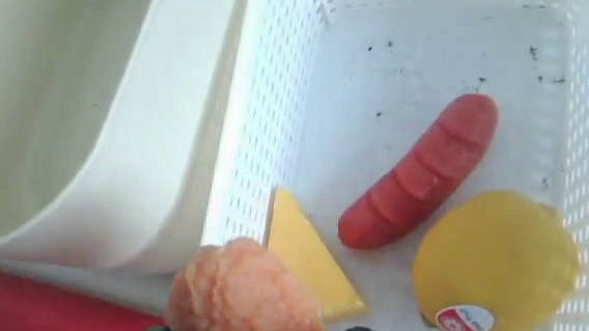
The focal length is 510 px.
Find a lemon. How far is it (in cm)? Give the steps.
Position in the image: (496, 269)
Endpoints: (425, 318), (560, 223)
Apparent span = √((560 − 425)² + (318 − 223)²) = 165 px
True span ≈ 6.3 cm
Distance = focal length × true span / apparent span = 510 × 6.3 / 165 = 19.5 cm
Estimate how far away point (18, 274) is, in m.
0.314
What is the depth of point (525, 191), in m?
0.243
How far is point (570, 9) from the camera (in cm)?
24.4
